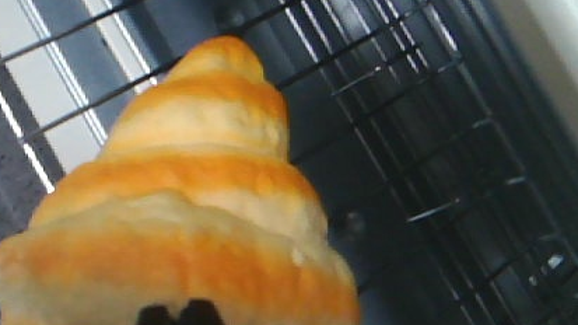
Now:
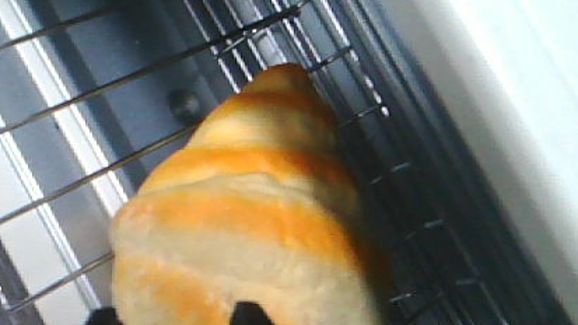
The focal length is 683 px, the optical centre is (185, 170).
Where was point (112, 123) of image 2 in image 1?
[160, 35]
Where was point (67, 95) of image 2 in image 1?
[110, 5]
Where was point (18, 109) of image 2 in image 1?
[63, 20]
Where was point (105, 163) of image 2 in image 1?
[147, 70]
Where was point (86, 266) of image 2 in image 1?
hidden
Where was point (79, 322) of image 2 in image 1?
on the gripper
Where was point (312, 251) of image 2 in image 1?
moved
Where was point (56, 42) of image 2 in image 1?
out of view
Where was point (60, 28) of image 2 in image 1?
out of view
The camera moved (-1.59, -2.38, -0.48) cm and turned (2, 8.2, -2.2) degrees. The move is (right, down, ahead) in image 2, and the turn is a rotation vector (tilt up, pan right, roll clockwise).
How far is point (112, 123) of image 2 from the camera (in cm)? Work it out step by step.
Same point in image 1: (160, 35)
Lens distortion: small
Without the rotation = (160, 35) rotated by (-2, -8.2, 2.2) degrees = (66, 55)
Shift in y = 55 - 123 = -68 px
Pixels from centre = 55 - 170 = -115 px
Depth = (focal length × move down - pixels from centre × move ahead) / shift = (683 × (-2.38) - (-115) × (-0.48)) / (-68) = (-1625.54 - 55.2) / (-68) = -1680.74 / (-68) = 24.7 cm
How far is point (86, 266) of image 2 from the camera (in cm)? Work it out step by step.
Same point in image 1: hidden, so can't triangulate
Depth by eye ≈ 22.7 cm
